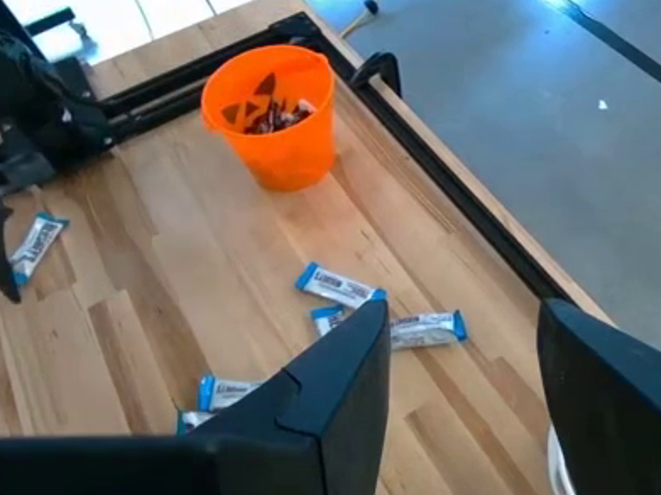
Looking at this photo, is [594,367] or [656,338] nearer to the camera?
[594,367]

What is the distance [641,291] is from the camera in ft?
4.627

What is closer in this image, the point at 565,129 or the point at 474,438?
the point at 474,438

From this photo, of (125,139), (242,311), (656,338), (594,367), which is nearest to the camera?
(594,367)

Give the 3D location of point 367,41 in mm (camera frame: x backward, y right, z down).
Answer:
(-2165, 153, -825)

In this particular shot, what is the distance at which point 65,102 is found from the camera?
2.410 ft

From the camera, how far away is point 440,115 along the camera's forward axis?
6.191 feet

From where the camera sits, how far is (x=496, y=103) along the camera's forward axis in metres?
1.871

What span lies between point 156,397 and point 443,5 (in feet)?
6.917

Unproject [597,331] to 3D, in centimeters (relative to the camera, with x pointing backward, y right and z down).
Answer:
(-8.2, 4.3, 1.4)

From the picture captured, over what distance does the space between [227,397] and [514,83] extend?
1732 millimetres

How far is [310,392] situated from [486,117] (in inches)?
75.50

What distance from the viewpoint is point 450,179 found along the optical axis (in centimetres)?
64.5

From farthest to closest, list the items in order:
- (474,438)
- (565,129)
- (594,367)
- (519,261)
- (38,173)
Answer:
(565,129) > (38,173) > (519,261) > (474,438) > (594,367)

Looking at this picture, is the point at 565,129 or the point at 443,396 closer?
the point at 443,396

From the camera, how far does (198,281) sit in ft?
2.109

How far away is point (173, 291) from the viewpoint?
64.2cm

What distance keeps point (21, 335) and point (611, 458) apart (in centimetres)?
68.4

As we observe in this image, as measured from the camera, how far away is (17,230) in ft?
2.392

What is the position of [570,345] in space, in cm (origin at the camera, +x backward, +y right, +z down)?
(-8.2, 3.8, 1.6)

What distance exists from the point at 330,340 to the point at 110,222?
0.679 meters

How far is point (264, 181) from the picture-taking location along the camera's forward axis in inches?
26.86

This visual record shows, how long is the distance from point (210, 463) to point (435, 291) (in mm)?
559
